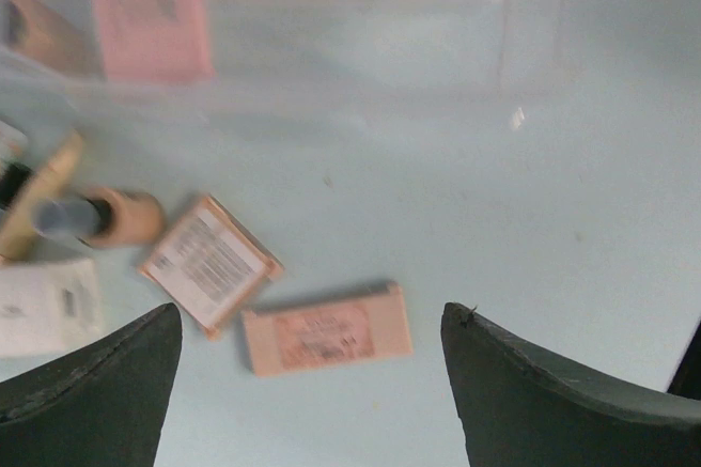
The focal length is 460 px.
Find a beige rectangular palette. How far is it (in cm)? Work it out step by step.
Pixel: (327, 329)
Edges: (245, 341), (407, 315)
Apparent size = √((407 − 245)² + (341 − 315)²) = 164 px
Physical size ≈ 10.6 cm
Depth = focal length × physical size ÷ apparent size = 460 × 10.6 ÷ 164 = 29.7 cm
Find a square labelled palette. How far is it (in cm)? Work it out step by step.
Pixel: (207, 264)
Edges: (169, 227), (247, 302)
Apparent size = √((247 − 169)² + (302 − 227)²) = 108 px
Physical size ≈ 7.1 cm
Depth = focal length × physical size ÷ apparent size = 460 × 7.1 ÷ 108 = 30.2 cm
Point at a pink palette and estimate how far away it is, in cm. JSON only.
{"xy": [151, 37], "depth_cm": 21.6}
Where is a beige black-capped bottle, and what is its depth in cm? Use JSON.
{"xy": [117, 215], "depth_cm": 26.1}
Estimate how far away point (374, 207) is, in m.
0.298
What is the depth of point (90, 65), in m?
0.289
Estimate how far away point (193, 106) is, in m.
0.305
